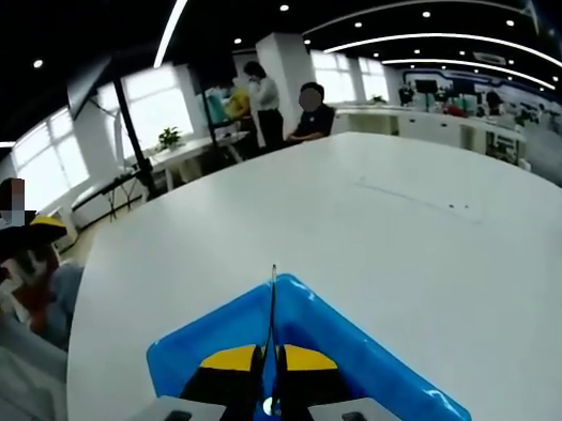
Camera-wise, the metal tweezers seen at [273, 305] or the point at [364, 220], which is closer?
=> metal tweezers seen at [273, 305]
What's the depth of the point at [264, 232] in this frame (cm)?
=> 33.3
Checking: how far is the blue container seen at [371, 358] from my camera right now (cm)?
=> 9.7
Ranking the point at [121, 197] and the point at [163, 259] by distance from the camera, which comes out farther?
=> point at [121, 197]
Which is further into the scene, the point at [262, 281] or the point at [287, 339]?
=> point at [262, 281]
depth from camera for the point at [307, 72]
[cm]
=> 352.8
